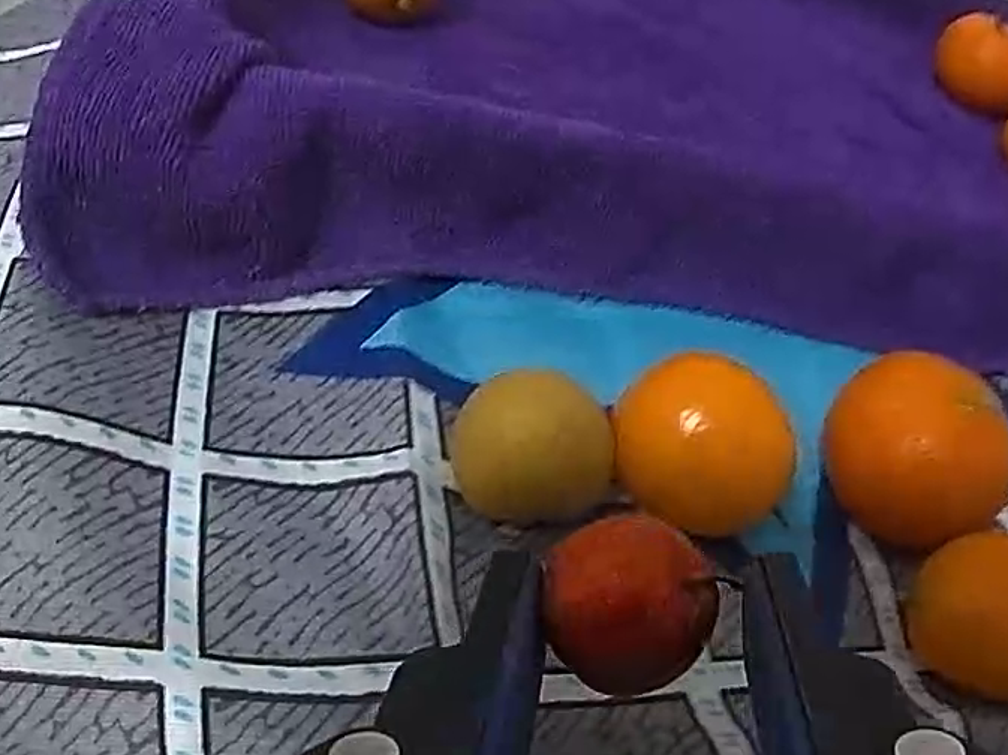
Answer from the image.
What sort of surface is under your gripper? A grey patterned cloth with pale grid lines
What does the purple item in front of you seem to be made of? Soft terry-like fabric
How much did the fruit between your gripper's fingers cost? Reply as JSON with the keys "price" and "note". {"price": null, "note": "The price can't be told from the photo."}
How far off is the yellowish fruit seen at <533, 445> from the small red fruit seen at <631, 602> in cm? 4.1
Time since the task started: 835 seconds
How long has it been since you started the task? It has been 835 seconds since I started the task.
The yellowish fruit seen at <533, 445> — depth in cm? 14.3
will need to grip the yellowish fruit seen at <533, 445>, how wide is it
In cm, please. 2.6
